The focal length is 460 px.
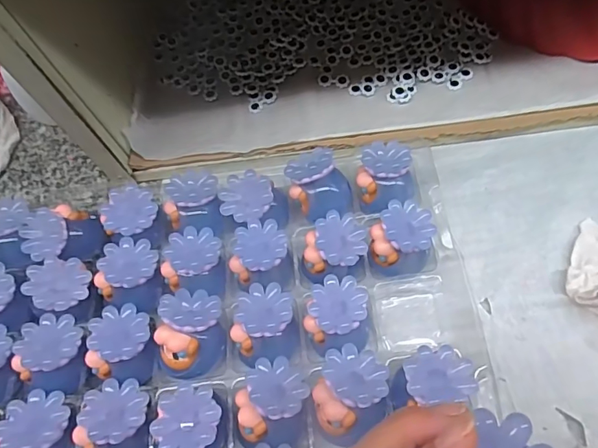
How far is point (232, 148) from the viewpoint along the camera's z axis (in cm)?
37.5

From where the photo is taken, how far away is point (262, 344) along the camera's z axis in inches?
10.93

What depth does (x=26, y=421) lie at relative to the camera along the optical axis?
276 mm

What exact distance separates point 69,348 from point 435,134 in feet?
0.970

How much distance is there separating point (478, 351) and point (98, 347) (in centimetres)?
23.3

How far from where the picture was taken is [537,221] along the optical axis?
320 millimetres

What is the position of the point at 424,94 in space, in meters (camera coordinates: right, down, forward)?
(0.104, -0.107, 0.372)

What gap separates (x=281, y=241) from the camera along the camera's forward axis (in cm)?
30.3

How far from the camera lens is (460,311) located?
30.0cm

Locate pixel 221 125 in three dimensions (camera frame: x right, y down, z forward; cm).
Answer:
(-6.4, -8.2, 39.0)

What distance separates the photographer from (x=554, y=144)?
0.344 m

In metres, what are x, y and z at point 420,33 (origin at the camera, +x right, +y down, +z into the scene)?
(0.108, -0.169, 0.402)

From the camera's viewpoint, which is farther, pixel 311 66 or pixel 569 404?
pixel 311 66

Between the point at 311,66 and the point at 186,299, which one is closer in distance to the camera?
the point at 186,299

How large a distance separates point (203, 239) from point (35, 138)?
9.71 inches

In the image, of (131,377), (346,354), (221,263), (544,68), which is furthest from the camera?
(544,68)

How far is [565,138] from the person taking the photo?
1.137 ft

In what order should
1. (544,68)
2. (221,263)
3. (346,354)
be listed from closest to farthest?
(346,354)
(221,263)
(544,68)

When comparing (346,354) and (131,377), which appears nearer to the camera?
(346,354)

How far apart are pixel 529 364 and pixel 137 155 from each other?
1.070 ft

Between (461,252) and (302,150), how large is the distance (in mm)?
145

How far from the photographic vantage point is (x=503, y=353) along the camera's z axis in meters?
0.283

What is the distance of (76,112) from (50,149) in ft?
0.479
